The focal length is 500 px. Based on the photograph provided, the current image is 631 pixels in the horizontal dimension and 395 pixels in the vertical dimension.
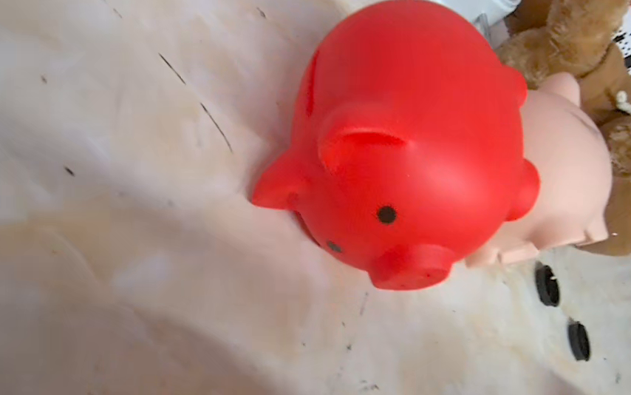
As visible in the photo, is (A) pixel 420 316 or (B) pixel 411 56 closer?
(B) pixel 411 56

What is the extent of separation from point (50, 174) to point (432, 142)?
5.26 inches

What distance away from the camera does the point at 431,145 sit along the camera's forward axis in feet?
0.609

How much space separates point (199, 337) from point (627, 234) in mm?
418

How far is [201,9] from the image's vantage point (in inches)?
9.75

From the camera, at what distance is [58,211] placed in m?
0.171

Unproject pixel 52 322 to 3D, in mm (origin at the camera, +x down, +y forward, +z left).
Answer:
(38, 157, 84)

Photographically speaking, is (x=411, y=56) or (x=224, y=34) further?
(x=224, y=34)

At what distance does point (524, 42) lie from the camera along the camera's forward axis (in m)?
0.436

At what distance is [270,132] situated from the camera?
25.4 cm

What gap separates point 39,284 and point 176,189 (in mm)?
64

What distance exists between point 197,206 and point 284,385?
0.081 metres

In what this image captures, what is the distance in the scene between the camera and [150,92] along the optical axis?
0.212m

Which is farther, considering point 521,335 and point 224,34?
point 521,335

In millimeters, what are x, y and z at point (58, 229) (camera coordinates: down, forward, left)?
(11, 168, 85)

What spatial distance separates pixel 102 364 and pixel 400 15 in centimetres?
16.8

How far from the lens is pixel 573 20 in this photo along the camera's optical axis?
39.7 cm

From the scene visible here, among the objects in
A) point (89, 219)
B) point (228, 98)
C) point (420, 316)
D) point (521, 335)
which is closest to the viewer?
point (89, 219)

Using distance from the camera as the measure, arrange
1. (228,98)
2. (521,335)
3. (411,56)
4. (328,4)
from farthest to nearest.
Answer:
1. (521,335)
2. (328,4)
3. (228,98)
4. (411,56)

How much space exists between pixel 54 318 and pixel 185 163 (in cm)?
7.9

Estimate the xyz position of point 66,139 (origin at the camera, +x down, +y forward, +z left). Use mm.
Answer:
(-18, 182, 87)

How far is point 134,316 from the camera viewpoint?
0.577 feet

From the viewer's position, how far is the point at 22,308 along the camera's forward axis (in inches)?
6.01
